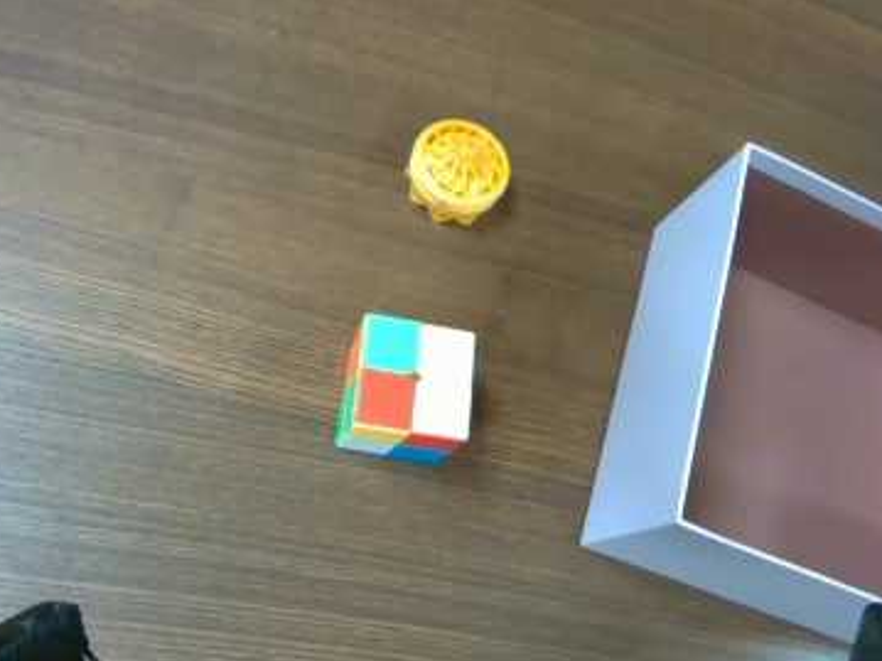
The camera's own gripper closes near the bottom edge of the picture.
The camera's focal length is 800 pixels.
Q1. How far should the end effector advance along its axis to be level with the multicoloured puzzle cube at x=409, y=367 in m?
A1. 0.232 meters

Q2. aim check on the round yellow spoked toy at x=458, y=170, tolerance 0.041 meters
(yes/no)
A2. yes

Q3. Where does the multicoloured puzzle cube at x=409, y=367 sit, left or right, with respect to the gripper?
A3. left

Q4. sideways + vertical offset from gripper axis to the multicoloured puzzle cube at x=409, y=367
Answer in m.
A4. left by 0.027 meters and down by 0.079 meters

